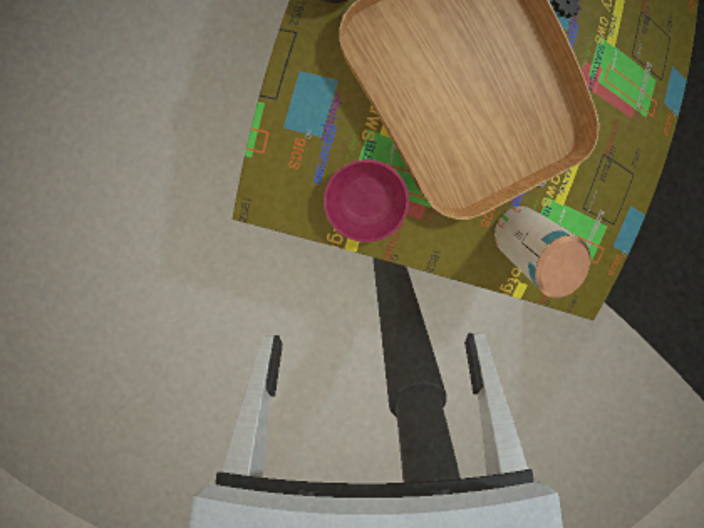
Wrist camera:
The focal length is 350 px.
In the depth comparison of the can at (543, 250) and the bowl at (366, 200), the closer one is the can.
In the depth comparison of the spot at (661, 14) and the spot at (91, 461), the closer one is the spot at (661, 14).
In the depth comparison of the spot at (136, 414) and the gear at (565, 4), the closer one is the gear at (565, 4).
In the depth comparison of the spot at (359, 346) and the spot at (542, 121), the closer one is the spot at (542, 121).
